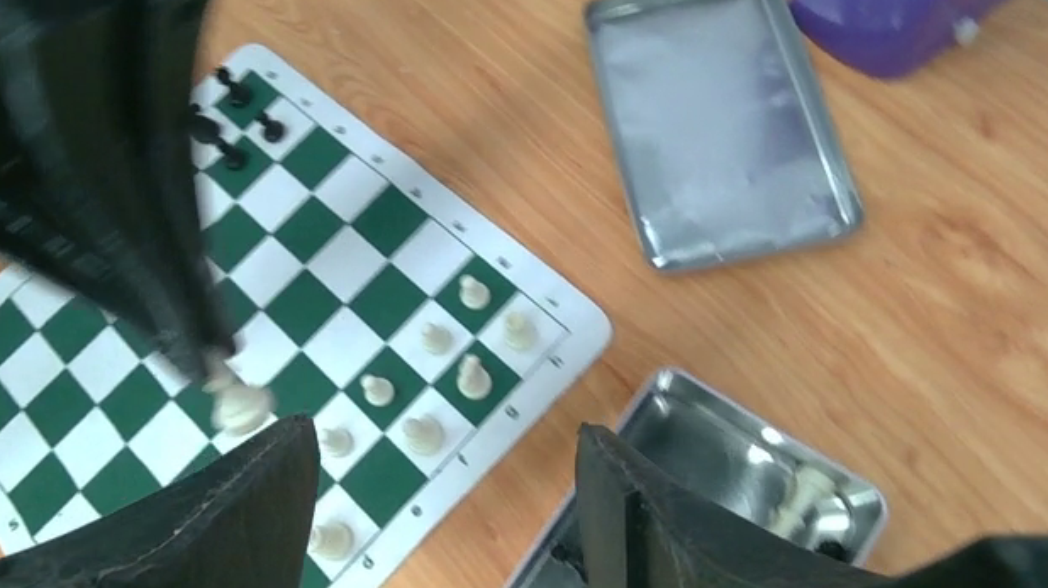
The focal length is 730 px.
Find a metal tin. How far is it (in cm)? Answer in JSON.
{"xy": [741, 190], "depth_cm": 41.2}
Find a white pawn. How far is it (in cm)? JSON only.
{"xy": [472, 380], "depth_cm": 38.9}
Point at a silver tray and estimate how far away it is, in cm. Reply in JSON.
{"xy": [697, 434], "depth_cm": 37.3}
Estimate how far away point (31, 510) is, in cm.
42.5
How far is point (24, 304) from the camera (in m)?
0.475
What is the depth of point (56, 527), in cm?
41.8
